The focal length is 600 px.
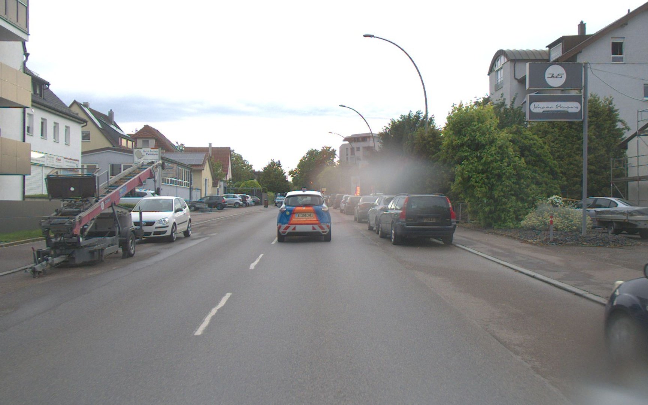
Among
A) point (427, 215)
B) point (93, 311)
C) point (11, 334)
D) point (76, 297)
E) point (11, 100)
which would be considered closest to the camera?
point (11, 334)

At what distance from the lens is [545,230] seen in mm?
19038

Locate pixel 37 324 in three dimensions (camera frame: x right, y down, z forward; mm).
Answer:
(-3531, 1428, 7506)

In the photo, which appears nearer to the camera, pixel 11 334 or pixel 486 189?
pixel 11 334

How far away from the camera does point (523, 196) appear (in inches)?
892

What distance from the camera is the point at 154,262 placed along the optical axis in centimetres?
1399

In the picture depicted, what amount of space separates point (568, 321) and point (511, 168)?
15.8 metres

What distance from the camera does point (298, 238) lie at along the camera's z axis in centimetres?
1833

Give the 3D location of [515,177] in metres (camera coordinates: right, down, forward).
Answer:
(7.19, -0.91, 22.61)

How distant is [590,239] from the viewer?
1713cm

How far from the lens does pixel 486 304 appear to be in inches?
325

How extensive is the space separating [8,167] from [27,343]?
20.7 m

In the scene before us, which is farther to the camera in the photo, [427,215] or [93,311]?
[427,215]

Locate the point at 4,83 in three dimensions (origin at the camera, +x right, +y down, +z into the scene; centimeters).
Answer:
(-1257, -446, 2384)

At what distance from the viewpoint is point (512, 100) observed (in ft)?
154

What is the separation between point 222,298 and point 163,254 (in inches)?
307

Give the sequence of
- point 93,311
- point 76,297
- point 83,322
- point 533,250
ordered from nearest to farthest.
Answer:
point 83,322
point 93,311
point 76,297
point 533,250

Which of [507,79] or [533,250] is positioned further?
[507,79]

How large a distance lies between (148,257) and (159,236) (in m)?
4.82

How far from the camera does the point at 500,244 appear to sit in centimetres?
1685

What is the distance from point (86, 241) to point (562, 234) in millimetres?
12976

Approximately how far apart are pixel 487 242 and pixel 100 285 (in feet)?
36.7

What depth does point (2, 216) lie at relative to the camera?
64.5ft
